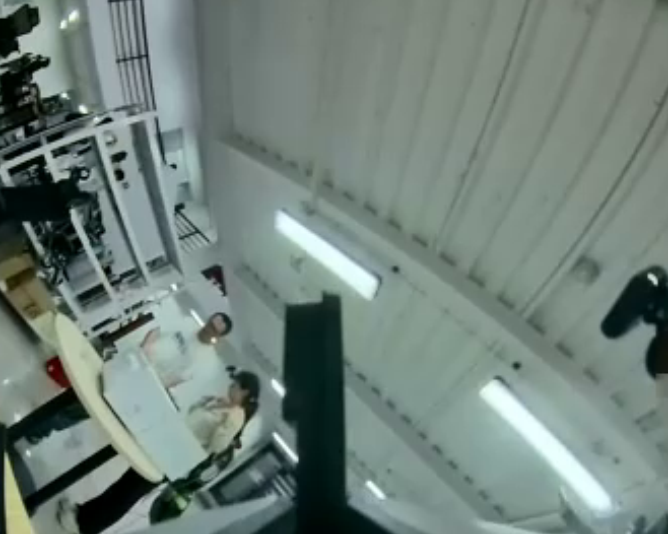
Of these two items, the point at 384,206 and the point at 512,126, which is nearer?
the point at 512,126

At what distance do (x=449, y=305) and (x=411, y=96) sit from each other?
1363 millimetres

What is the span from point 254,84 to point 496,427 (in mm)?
3605

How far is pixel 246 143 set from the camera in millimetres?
3154

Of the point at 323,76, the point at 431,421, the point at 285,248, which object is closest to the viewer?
the point at 323,76

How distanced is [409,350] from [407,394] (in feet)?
1.892

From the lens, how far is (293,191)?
9.609ft

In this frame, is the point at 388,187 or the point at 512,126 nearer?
the point at 512,126

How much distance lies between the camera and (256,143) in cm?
303.6

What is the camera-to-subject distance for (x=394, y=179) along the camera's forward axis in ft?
6.939

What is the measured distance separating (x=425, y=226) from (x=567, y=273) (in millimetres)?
908

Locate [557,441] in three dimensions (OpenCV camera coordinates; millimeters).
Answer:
(1302, 895, 1353)

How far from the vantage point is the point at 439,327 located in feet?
7.395

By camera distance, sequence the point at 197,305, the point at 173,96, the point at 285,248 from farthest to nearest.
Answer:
the point at 173,96 > the point at 197,305 > the point at 285,248

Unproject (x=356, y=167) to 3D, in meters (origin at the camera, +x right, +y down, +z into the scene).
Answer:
(0.165, -0.731, 2.312)

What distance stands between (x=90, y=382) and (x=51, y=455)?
1.384 m

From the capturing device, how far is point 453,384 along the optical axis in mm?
2319

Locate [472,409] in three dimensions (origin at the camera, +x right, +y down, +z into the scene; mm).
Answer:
(1167, 1109, 2239)

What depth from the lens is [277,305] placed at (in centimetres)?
395.9

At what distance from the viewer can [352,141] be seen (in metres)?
2.244

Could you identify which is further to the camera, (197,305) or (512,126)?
(197,305)

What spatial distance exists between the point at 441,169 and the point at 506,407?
1453 millimetres

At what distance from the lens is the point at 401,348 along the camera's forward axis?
8.686 ft
